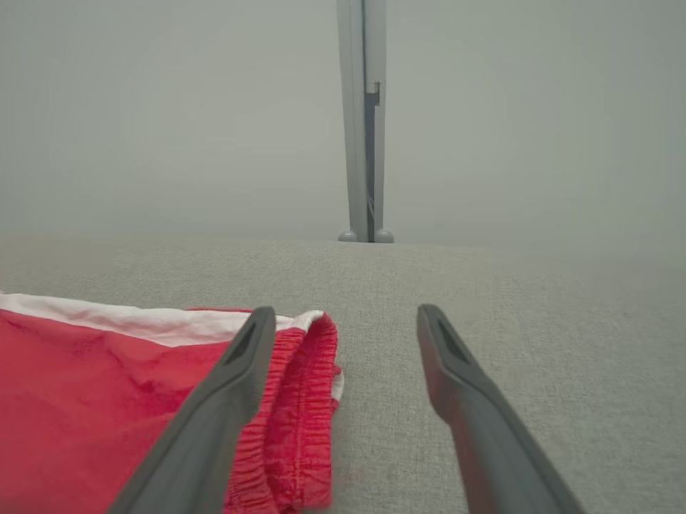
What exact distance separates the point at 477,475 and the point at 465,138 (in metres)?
0.622

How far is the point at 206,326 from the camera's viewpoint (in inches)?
9.16

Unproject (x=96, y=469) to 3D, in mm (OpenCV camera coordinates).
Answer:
(-111, 95, 147)

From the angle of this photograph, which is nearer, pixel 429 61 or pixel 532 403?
pixel 532 403

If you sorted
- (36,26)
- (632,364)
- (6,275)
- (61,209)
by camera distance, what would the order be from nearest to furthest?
(632,364) → (6,275) → (36,26) → (61,209)

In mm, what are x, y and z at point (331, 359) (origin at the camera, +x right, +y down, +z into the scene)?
(-7, 57, 193)

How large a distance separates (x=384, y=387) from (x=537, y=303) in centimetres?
16.4

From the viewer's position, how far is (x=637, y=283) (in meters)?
0.325

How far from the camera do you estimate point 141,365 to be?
20.3cm

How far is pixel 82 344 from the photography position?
234 mm

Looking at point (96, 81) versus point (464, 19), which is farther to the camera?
point (96, 81)

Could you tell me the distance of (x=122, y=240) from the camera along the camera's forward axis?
18.07 inches

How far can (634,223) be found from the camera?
62.2 centimetres

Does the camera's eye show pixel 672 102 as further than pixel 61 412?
Yes

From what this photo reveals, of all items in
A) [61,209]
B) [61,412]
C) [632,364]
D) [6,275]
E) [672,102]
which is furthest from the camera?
[61,209]

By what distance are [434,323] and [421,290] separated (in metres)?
0.226

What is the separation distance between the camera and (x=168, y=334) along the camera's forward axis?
0.773 feet

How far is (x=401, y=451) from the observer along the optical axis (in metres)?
0.185

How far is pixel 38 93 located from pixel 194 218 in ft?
1.195

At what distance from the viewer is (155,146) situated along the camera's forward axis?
2.300ft

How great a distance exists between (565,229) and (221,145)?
0.658m

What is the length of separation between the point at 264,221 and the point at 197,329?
0.533 meters

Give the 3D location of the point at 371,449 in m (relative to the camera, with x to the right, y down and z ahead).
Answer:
(0.015, 0.106, 0.186)
